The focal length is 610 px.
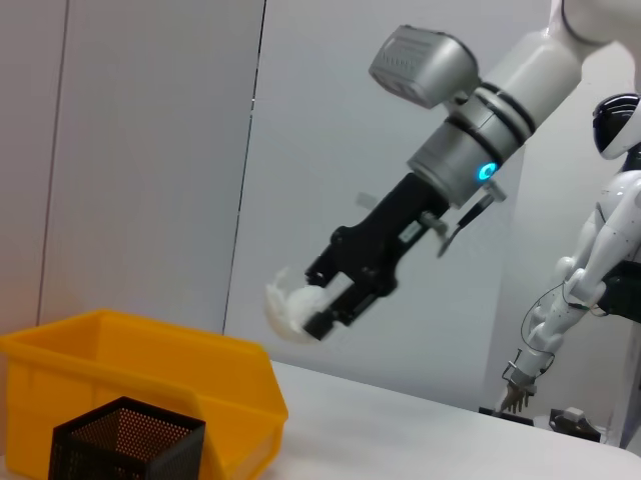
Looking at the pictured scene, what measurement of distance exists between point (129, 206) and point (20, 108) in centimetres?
18.9

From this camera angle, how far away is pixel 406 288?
0.909 m

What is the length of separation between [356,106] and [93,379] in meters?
0.571

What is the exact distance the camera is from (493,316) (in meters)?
0.883

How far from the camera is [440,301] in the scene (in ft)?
2.944

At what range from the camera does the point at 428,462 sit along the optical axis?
2.197ft

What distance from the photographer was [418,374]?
2.994 feet

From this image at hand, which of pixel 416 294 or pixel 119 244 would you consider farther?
pixel 416 294

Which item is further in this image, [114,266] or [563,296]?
[563,296]

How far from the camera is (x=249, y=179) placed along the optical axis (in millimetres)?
950

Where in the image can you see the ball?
(289, 305)

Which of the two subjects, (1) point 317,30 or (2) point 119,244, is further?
(1) point 317,30

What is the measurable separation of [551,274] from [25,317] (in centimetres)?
221.9

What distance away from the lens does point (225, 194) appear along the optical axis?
2.954ft

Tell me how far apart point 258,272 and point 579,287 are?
4.324ft

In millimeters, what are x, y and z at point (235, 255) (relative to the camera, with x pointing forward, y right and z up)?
(966, -123, -21)

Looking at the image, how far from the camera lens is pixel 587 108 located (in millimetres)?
2357

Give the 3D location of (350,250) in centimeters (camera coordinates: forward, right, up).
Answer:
(54.1, 3.2, -0.7)
